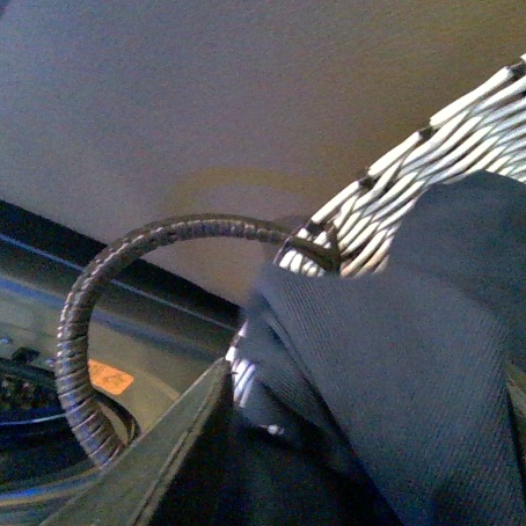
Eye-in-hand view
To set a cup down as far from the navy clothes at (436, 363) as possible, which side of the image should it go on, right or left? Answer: Left.
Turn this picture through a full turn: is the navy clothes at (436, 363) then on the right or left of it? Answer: Right.
